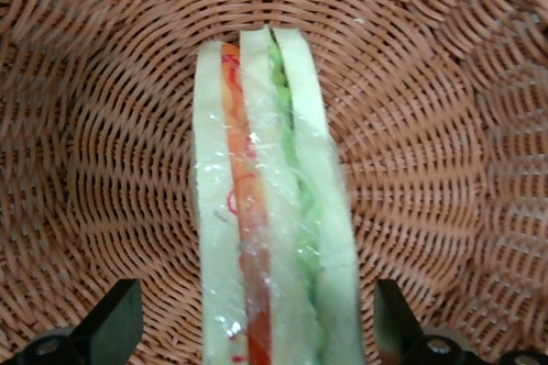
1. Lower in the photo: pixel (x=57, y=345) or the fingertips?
Pixel (x=57, y=345).
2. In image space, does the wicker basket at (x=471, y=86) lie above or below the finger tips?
Above.
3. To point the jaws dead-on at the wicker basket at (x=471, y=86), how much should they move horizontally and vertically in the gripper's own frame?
9.8 centimetres to the right / 7.7 centimetres up.
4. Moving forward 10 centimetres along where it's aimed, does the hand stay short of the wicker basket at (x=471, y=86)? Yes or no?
No.
